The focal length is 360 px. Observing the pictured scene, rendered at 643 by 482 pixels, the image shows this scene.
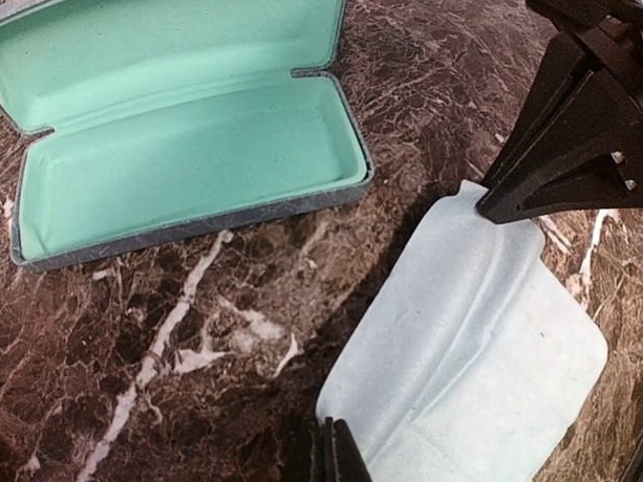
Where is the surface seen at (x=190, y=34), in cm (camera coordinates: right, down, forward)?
(-5.7, -9.1, 13.3)

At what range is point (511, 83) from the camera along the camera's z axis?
195 mm

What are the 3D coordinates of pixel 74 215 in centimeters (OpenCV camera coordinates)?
(-11.3, -1.2, 13.8)

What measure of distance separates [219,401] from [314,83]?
145 mm

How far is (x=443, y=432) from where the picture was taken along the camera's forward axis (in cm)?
12.1

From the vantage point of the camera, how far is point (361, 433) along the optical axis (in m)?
0.115

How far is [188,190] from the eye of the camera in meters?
0.148

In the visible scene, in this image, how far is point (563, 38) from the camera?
0.091 m

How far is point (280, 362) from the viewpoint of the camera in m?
0.129

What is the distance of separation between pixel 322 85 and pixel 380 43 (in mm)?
67

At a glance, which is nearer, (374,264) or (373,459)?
(373,459)

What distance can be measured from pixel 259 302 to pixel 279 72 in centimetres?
10.5

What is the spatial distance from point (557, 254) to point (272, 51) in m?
0.170

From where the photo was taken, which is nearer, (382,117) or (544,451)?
(544,451)

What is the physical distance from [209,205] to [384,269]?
0.253 feet

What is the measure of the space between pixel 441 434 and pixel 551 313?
0.076 meters

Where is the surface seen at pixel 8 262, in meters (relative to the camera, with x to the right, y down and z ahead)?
(-0.153, 0.010, 0.130)

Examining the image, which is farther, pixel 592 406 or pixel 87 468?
pixel 592 406

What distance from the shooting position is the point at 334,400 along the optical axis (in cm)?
11.9

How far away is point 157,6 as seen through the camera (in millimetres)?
113

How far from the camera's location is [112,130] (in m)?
0.148
